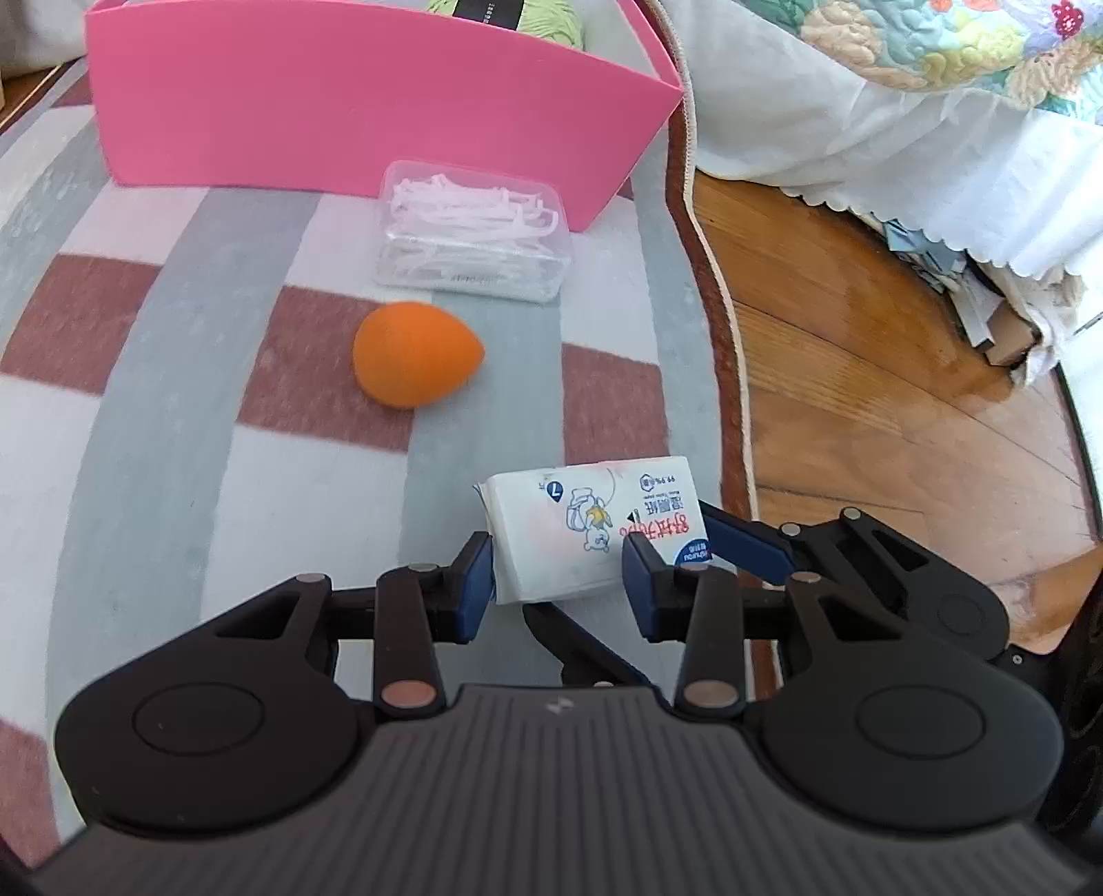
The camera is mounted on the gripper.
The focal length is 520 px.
**Question:** The orange egg-shaped sponge at <413, 362> less wide than 20 mm?
**Answer:** No.

**Question:** Is it the pink box at <344, 103> or the striped rug at <138, 413> that's farther from the camera?
**Answer:** The pink box.

**Question:** What depth does the camera see the orange egg-shaped sponge at <413, 362> at (millimetres)?
**Answer:** 174 mm.

